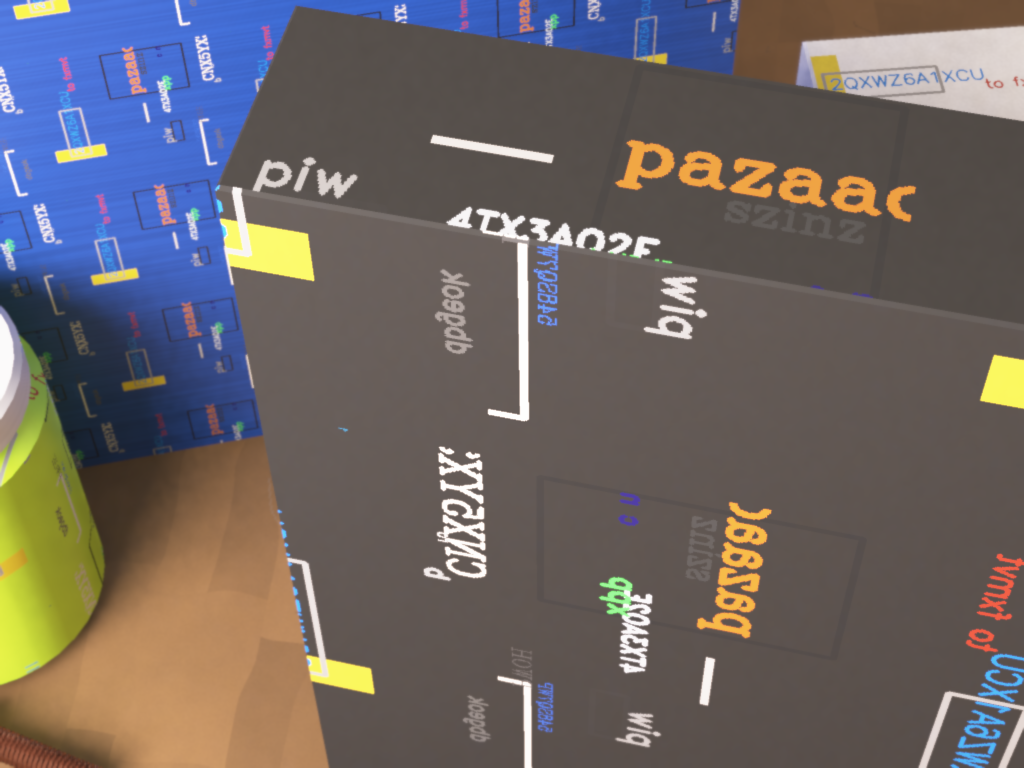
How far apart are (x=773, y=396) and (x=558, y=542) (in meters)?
0.08

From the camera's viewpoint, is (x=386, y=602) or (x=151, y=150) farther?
(x=151, y=150)

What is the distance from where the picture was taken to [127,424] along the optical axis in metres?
0.64

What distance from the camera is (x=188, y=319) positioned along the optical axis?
607 mm

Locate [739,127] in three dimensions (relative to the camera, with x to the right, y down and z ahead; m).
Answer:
(0.044, -0.050, 0.380)

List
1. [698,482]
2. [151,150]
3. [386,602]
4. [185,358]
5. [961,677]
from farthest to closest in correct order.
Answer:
[185,358], [151,150], [386,602], [961,677], [698,482]

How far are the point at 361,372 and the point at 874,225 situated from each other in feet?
0.37

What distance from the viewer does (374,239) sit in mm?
373

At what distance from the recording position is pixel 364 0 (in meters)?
0.52

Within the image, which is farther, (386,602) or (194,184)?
(194,184)

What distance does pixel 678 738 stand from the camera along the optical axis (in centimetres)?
50.8

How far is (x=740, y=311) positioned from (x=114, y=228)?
259 millimetres

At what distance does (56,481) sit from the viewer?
1.859ft

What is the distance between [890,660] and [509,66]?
166 millimetres

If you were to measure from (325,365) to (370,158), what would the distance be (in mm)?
54

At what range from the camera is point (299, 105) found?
0.39 meters

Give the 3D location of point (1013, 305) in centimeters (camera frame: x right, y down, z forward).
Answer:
(9.0, -1.4, 35.3)

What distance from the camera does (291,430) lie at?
1.423 feet

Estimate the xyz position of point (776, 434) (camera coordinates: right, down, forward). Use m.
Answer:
(0.053, 0.010, 0.393)

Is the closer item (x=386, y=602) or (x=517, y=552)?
(x=517, y=552)

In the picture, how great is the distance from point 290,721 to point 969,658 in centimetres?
23.6

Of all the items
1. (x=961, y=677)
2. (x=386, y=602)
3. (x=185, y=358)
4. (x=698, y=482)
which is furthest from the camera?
(x=185, y=358)

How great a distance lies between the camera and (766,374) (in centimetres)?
37.8
